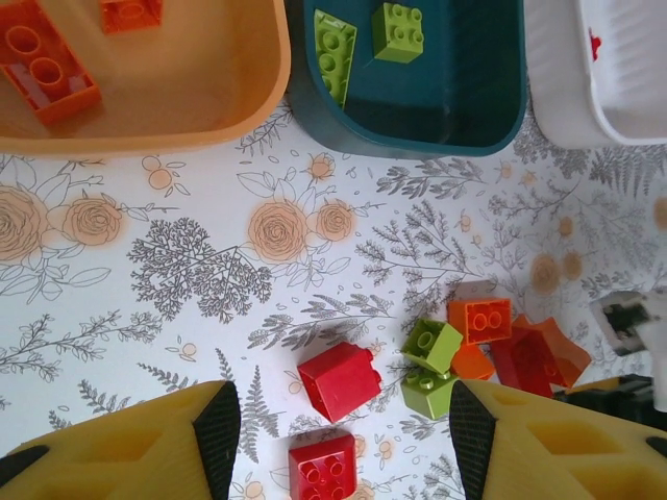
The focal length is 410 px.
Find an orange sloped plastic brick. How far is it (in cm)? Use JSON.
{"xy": [483, 322], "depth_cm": 31.5}
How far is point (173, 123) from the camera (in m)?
0.237
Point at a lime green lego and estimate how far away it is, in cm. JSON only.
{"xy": [397, 23], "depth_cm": 28.8}
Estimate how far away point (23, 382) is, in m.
0.206
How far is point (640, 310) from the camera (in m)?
0.262
